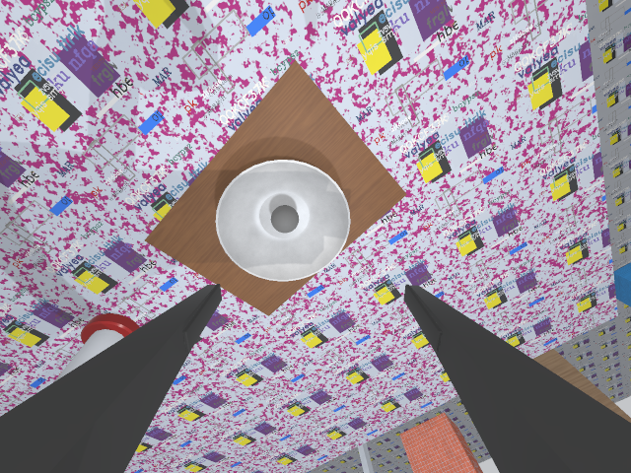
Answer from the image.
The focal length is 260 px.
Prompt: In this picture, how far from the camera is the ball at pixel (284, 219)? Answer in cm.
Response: It's 37.5 cm away.

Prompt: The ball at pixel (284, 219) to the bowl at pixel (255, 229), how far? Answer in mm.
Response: roughly 70 mm

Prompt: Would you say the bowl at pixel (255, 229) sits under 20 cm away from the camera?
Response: no

